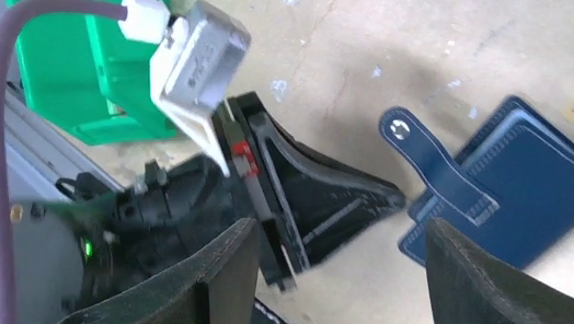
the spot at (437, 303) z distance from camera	12.0 cm
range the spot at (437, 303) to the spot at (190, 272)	6.4 cm
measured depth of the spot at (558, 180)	23.6 cm
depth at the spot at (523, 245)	25.3 cm
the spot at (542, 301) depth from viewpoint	7.6 cm
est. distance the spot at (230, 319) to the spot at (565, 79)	23.1 cm
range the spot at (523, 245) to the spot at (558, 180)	4.3 cm
